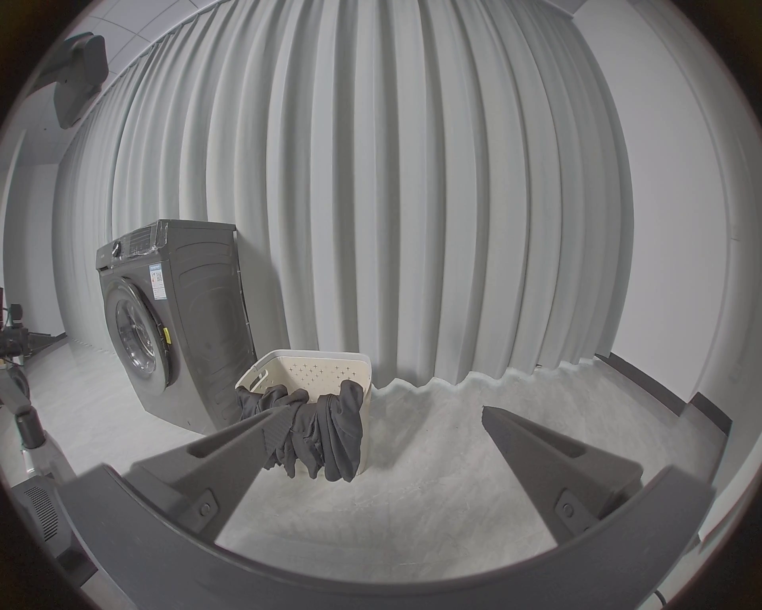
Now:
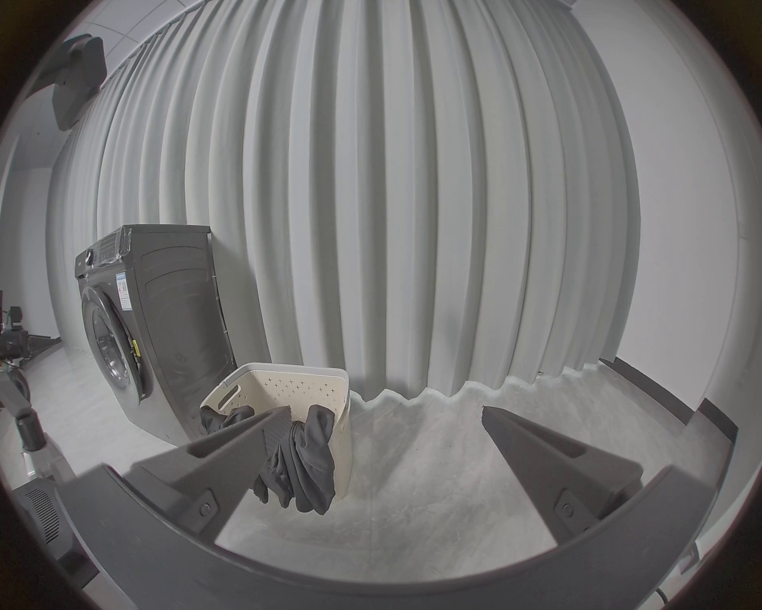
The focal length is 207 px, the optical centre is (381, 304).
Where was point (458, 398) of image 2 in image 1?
[463, 386]
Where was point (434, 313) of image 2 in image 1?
[442, 307]
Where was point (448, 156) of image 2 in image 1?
[455, 167]
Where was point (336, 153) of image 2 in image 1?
[355, 161]
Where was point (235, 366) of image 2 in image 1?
[257, 355]
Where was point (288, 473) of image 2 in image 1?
[322, 441]
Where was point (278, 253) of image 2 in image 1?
[301, 251]
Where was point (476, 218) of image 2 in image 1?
[479, 223]
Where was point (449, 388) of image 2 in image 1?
[455, 376]
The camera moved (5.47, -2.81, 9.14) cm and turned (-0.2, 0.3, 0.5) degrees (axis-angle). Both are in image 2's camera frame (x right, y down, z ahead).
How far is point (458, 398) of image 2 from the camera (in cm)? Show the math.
In image 1: (463, 386)
Lens distortion: too large to triangulate
Depth by eye ≈ 92.7 cm
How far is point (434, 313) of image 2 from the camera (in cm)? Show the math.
In image 1: (442, 307)
Lens distortion: small
Corrected for the turn = (442, 307) rotated by (0.2, -0.3, -0.5) degrees = (441, 306)
Parallax in x = 441 − 434 = 7 px, too small to triangulate
Depth by eye ≈ 86.9 cm
